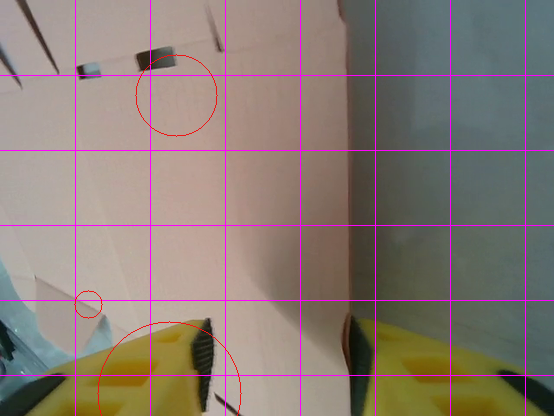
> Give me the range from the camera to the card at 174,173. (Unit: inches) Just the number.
4.9
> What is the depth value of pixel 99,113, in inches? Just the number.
5.4
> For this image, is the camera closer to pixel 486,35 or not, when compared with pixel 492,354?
Yes.
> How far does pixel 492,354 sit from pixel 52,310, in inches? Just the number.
12.1
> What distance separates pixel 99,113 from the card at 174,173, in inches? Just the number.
1.8
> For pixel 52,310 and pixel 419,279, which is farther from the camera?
pixel 52,310
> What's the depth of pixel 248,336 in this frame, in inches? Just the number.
5.5
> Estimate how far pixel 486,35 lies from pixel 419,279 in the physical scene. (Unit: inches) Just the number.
2.2
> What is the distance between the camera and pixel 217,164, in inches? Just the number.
4.3
